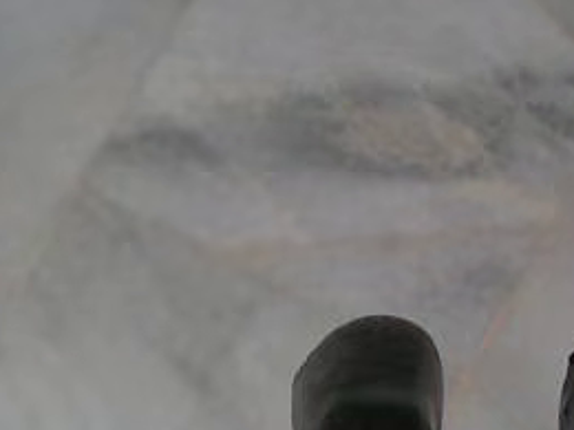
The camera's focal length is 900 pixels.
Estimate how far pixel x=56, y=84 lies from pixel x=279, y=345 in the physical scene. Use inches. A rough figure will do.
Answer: Close to 11 inches.
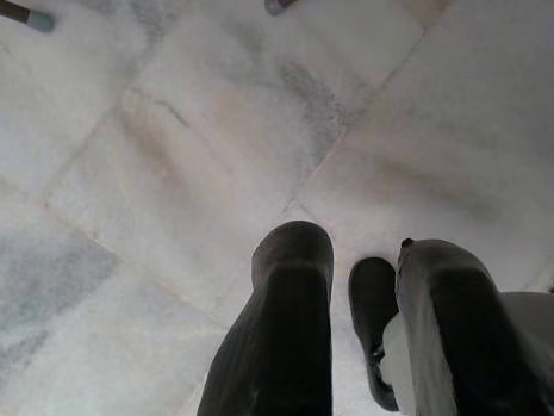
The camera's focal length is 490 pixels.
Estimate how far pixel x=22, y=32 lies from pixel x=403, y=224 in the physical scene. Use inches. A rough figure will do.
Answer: Close to 23 inches.
